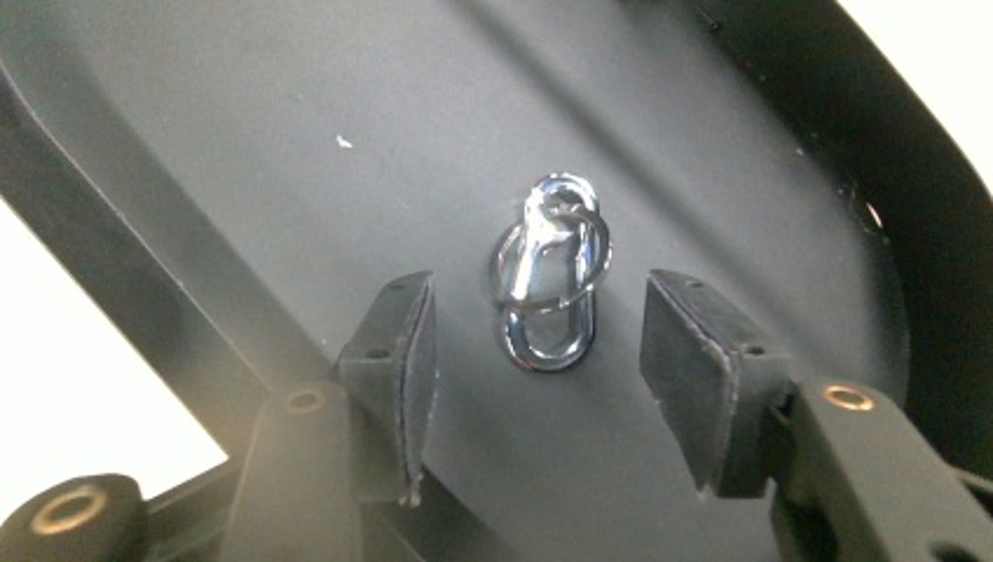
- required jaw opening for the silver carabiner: 27 mm.
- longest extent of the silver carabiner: 52 mm.
